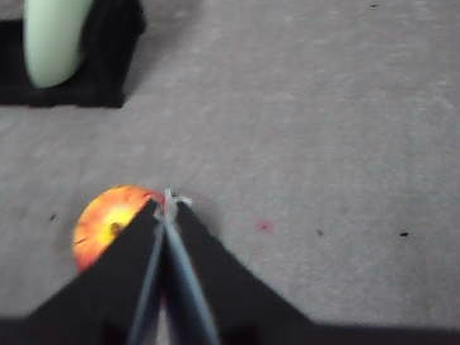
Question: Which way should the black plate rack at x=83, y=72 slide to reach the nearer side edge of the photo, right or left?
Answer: left

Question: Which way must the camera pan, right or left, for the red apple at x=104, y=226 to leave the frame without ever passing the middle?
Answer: right

